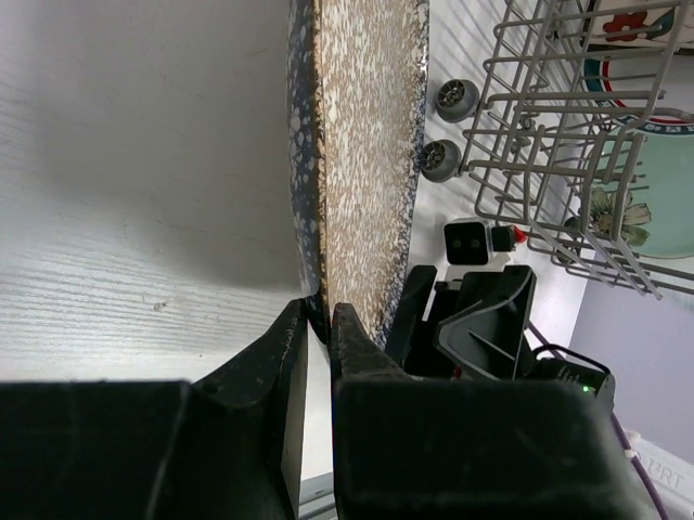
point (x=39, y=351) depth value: 188 millimeters.
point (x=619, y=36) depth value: 438 millimeters.
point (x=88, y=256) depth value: 194 millimeters.
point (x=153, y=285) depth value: 219 millimeters.
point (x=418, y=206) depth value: 376 millimeters.
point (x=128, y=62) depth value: 187 millimeters.
